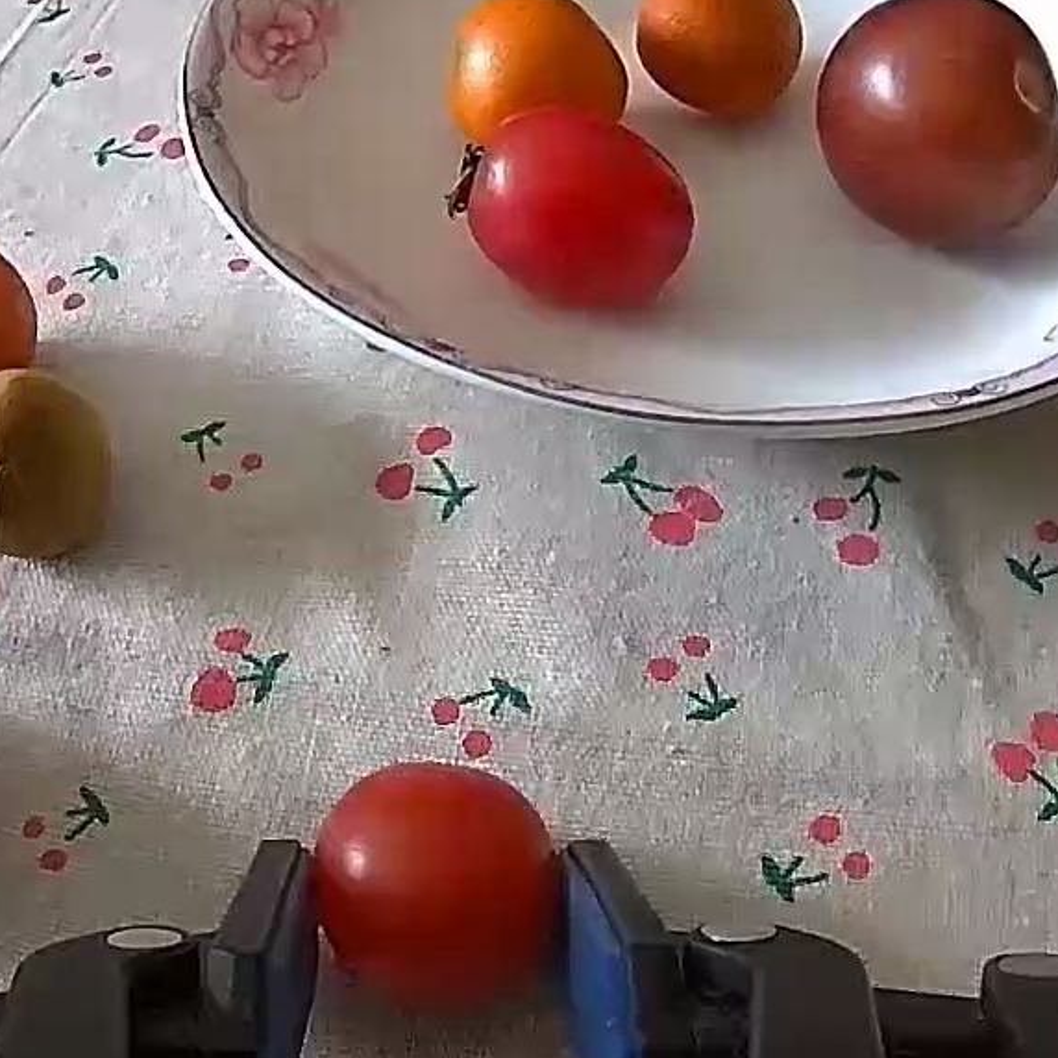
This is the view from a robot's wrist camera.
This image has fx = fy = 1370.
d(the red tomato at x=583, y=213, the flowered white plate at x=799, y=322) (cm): 4.0
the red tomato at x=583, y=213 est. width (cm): 3.4
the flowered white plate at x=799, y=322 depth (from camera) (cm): 21.3
